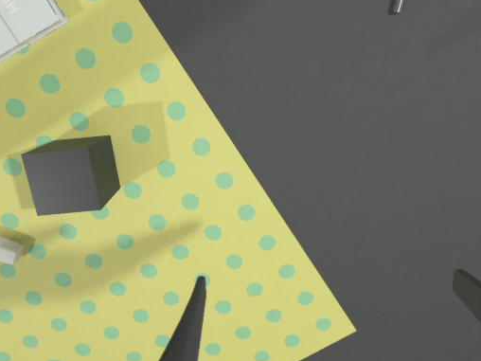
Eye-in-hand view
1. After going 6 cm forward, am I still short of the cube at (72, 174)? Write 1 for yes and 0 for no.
1
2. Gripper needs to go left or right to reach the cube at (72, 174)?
left
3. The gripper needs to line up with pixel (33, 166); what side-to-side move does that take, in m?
left by 0.155
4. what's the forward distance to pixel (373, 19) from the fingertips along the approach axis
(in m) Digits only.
0.138
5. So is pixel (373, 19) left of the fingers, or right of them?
right
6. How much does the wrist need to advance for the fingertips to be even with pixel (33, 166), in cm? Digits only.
9.5
